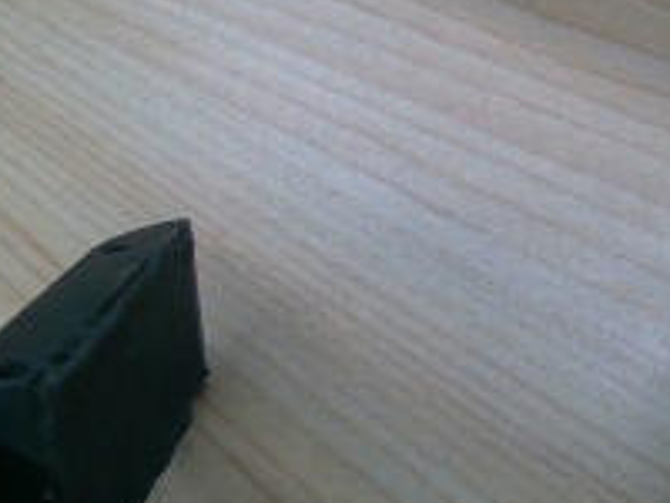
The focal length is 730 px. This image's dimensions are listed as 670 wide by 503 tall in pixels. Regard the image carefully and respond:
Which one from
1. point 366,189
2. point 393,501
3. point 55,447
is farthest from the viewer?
point 366,189

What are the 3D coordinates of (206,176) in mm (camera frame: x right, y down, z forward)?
(-20, -12, 120)

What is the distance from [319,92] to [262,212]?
2.4cm

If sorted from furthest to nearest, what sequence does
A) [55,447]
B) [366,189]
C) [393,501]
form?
1. [366,189]
2. [393,501]
3. [55,447]

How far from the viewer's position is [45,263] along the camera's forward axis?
11.6 centimetres

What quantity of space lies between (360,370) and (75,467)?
0.151 feet

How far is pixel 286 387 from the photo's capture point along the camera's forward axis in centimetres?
10.4

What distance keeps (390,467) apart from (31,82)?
9.0 cm

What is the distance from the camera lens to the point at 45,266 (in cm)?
11.6

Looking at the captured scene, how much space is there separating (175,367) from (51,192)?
5.2 cm

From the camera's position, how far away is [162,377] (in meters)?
0.081

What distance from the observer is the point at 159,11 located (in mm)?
136

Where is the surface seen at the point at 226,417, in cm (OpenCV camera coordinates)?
(-1.4, 2.2, 10.3)

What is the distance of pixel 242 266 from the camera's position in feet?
0.368

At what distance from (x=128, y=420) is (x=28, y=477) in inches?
0.46

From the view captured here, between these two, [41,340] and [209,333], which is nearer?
[41,340]

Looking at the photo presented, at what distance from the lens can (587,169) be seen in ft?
0.369

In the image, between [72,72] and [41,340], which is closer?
[41,340]

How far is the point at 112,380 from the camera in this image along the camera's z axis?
0.071 metres

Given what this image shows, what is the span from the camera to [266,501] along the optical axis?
9.7 centimetres

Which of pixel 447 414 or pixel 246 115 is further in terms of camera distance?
pixel 246 115

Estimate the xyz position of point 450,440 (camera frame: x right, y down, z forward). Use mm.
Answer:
(16, 25, 98)

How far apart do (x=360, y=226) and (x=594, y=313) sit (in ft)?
0.123
